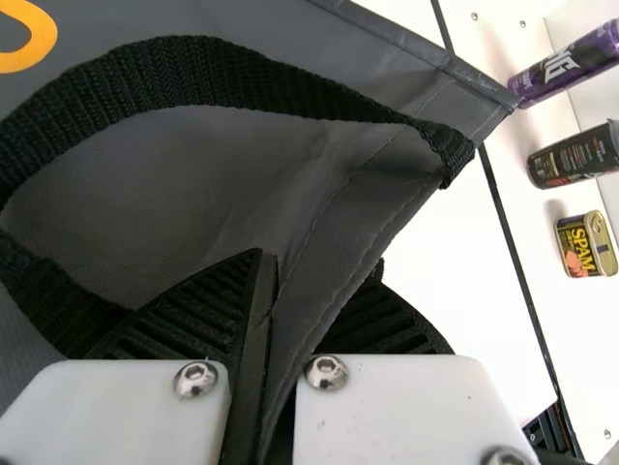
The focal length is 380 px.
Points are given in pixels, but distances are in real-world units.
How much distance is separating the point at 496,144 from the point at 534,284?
0.21 meters

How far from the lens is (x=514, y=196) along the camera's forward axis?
1.834 ft

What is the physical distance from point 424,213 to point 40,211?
0.39m

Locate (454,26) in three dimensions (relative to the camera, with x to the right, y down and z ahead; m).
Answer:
(0.221, -0.305, 0.571)

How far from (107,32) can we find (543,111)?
67.6cm

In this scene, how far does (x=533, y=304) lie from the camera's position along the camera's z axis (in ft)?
1.74

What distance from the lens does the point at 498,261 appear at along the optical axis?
0.51 meters

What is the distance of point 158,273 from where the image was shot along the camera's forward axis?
0.694ft

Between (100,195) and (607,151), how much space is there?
1.907 feet

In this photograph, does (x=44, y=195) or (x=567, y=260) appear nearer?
(x=44, y=195)

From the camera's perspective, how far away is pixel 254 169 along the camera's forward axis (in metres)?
0.23

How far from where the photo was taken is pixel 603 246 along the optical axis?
55.7cm

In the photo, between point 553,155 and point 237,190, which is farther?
point 553,155

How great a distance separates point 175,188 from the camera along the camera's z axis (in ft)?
0.73

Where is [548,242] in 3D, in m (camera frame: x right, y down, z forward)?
(0.370, 0.025, 0.579)

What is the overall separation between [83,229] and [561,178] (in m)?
0.61

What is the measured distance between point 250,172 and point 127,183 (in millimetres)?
71

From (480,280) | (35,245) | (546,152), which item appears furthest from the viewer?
(546,152)

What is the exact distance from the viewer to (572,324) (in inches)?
22.25

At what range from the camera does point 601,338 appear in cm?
59.7

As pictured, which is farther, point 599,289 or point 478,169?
point 599,289

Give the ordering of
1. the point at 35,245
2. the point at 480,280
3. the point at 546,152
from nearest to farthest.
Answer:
the point at 35,245, the point at 480,280, the point at 546,152

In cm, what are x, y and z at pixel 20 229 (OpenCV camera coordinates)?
(-14.7, 0.1, 19.0)
